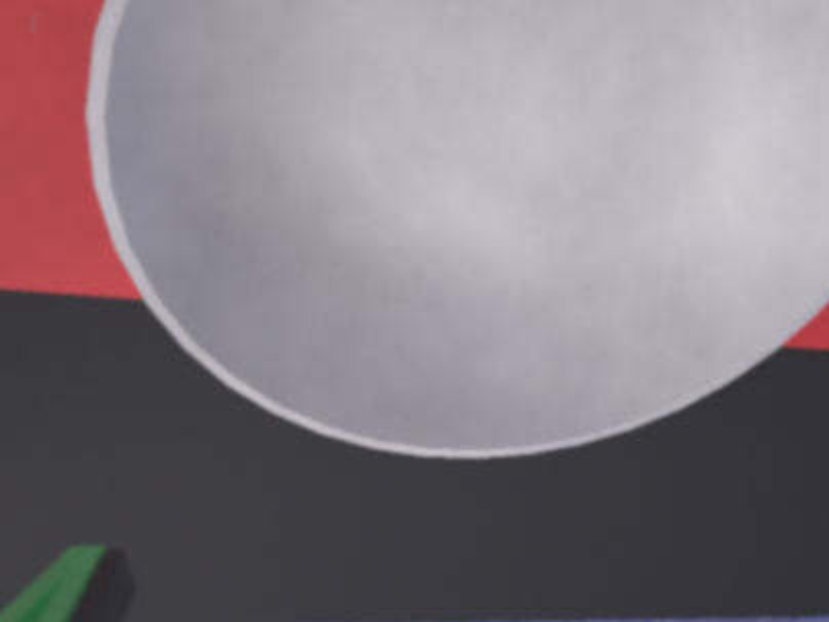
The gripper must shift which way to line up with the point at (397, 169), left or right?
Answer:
Left
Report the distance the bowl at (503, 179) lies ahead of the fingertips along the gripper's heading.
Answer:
5.6 inches
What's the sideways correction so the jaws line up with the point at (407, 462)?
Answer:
Left: 1.4 inches
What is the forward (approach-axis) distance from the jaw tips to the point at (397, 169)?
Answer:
5.4 inches
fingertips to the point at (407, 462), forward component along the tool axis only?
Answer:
6.7 inches
